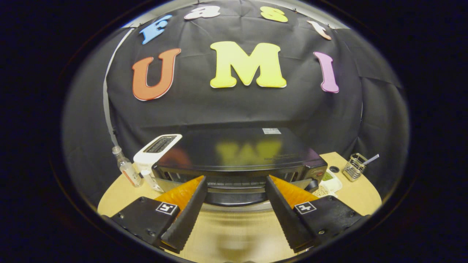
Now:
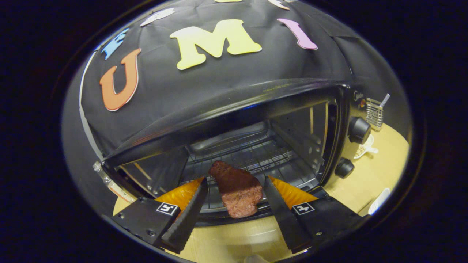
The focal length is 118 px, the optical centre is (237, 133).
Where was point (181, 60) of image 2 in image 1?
[215, 77]
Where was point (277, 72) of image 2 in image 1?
[290, 113]
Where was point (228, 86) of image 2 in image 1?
[247, 114]
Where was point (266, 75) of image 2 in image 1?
[280, 112]
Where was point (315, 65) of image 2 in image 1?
[329, 107]
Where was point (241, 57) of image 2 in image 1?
[265, 90]
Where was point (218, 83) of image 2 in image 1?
[239, 109]
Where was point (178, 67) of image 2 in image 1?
[211, 84]
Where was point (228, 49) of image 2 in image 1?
[257, 79]
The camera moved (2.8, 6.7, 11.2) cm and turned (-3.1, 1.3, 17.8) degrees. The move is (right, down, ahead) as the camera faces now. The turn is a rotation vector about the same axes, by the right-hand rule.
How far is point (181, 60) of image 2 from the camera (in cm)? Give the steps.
In image 1: (215, 77)
Lens distortion: too large to triangulate
Depth by eye ≈ 33.4 cm
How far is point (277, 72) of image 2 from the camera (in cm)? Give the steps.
In image 1: (290, 113)
Lens distortion: too large to triangulate
Depth by eye ≈ 40.2 cm
